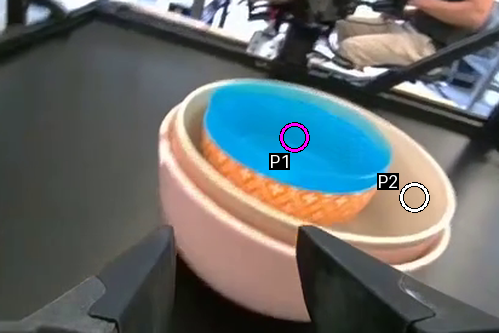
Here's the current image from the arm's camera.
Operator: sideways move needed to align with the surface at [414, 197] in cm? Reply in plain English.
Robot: Approximately 12 cm right.
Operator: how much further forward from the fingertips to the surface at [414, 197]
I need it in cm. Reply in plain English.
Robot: 13 cm more.
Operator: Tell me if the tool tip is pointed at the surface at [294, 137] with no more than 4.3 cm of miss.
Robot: nope
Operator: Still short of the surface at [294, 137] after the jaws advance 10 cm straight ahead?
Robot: yep
